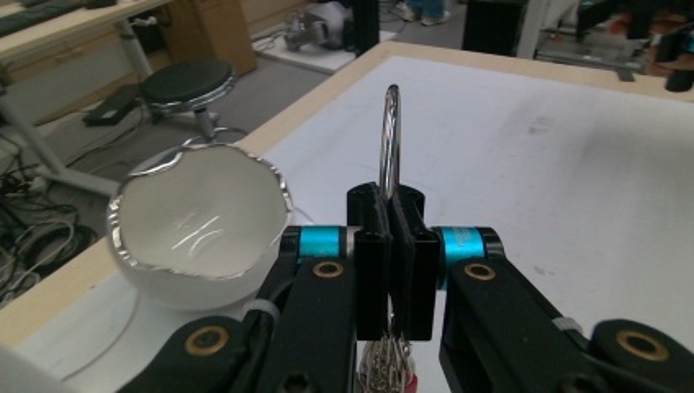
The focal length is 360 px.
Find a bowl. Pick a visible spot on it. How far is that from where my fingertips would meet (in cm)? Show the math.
Where the fingertips would meet: pixel (377, 219), depth ≈ 11.4 cm
Bowl: pixel (198, 215), depth ≈ 31.5 cm
Ahead = object depth − fingertip depth = 31.5 − 11.4 = 20.1 cm
Right of the fingertips ≈ -14.1 cm
Down from the fingertips ≈ 0.9 cm
Straight-line distance = √(ahead² + right² + down²) = √(20.1² + (-14.1)² + 0.9²) = 24.6 cm
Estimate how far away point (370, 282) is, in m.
0.081
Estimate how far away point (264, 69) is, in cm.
236.2
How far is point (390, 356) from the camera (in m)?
0.093
